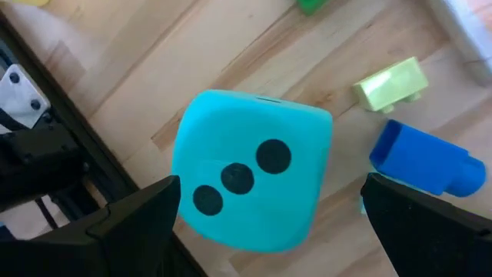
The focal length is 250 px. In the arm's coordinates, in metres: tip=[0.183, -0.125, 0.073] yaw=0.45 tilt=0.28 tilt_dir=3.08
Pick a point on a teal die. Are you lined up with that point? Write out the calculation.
Teal die: at (250, 181)
Going straight down, the gripper lands at: (275, 175)
Offset right in the picture ≈ -0.012 m
Offset up in the picture ≈ -0.004 m
Picture right, in the arm's axes = (cos(yaw), sin(yaw)) = (cos(0.45), sin(0.45)) = (0.900, 0.435)
Picture up, in the arm's axes = (-sin(yaw), cos(yaw)) = (-0.435, 0.900)
Move = offset right × picture right + offset up × picture up = -0.012 × (0.900, 0.435) + (-0.004) × (-0.435, 0.900) = (-0.009, -0.009) m
Target = tip + move = (0.183, -0.125) + (-0.009, -0.009) = (0.174, -0.134) m
Length of the move = √((-0.009)² + (-0.009)²) = 0.013 m
Lined up (within 0.02 m)? 0.013 < 0.02, so yes
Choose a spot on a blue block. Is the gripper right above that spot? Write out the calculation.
Blue block: at (427, 161)
Going straight down, the gripper lands at: (275, 175)
Offset right in the picture ≈ 0.084 m
Offset up in the picture ≈ -0.002 m
Picture right, in the arm's axes = (cos(yaw), sin(yaw)) = (cos(0.45), sin(0.45)) = (0.900, 0.435)
Picture up, in the arm's axes = (-sin(yaw), cos(yaw)) = (-0.435, 0.900)
Move = offset right × picture right + offset up × picture up = 0.084 × (0.900, 0.435) + (-0.002) × (-0.435, 0.900) = (0.076, 0.035) m
Target = tip + move = (0.183, -0.125) + (0.076, 0.035) = (0.259, -0.090) m
Length of the move = √(0.076² + 0.035²) = 0.084 m
Lined up (within 0.02 m)? 0.084 ≥ 0.02, so no
